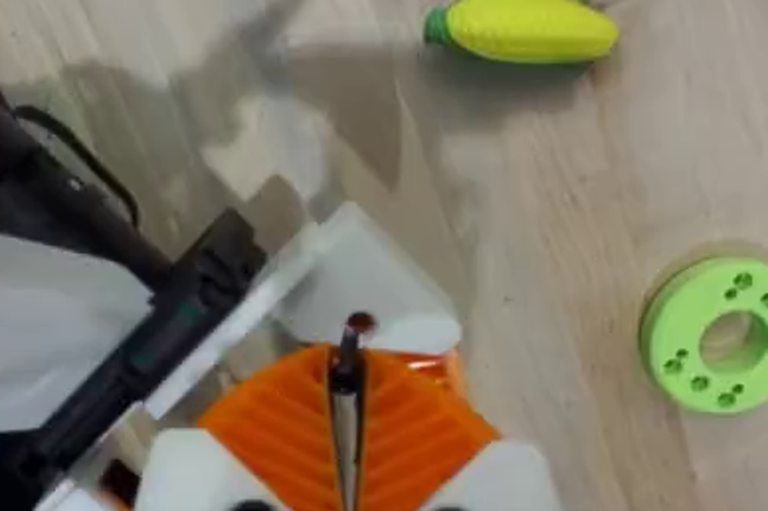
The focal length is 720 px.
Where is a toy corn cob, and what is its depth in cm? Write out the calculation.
Position in the image: (519, 30)
Edge pixels: (426, 19), (618, 35)
Size in the image = sqrt((618 - 426)**2 + (35 - 19)**2) = 193 px
Physical size ~ 9.2 cm
Depth = focal length * physical size / size in the image = 720 * 9.2 / 193 = 34.3 cm
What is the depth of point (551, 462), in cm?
44.3
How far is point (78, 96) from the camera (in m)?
0.381
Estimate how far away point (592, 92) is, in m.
0.374
